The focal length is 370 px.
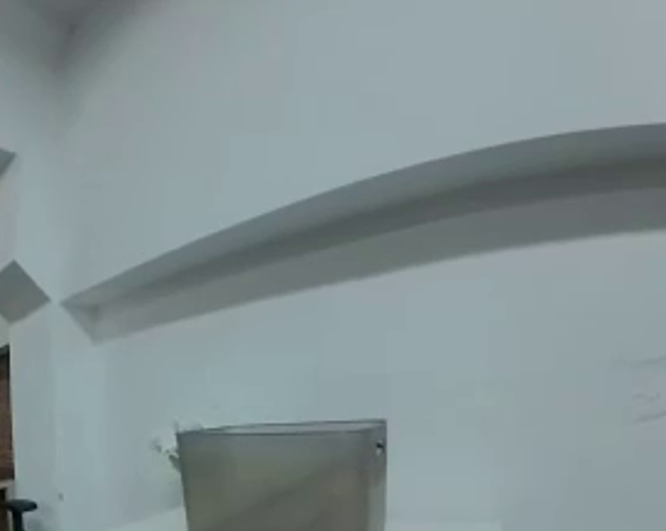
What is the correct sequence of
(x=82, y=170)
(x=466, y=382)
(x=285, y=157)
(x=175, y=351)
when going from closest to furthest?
(x=466, y=382)
(x=285, y=157)
(x=175, y=351)
(x=82, y=170)

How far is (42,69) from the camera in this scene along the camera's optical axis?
4.867 feet

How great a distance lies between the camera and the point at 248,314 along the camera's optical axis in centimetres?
101.7

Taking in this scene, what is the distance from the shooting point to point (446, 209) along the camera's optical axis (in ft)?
3.04

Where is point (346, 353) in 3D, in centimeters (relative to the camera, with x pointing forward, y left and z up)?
(90.1, -3.7, -20.7)

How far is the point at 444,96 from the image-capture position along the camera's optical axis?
0.83 meters

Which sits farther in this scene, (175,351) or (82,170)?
(82,170)

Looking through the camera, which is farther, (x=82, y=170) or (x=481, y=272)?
(x=82, y=170)

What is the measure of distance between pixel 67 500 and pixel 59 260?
915 mm

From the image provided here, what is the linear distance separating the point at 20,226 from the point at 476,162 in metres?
1.41

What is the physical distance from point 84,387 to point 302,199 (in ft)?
3.37

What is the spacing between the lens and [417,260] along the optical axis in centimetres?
91.4

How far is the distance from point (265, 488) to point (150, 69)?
1417 mm

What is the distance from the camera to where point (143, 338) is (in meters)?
1.13

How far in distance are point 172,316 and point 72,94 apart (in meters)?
1.24

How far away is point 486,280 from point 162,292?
933 mm

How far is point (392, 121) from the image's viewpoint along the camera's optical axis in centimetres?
85.6

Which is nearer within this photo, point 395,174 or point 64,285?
point 395,174

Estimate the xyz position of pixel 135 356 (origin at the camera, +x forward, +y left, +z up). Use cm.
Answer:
(112.5, 66.6, -28.4)

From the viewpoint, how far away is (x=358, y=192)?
2.894ft

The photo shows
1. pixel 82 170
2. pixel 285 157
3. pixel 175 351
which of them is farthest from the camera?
pixel 82 170

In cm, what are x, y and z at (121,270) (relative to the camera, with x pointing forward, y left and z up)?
(103.8, 63.5, 1.8)

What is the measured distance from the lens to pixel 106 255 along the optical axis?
108.1cm
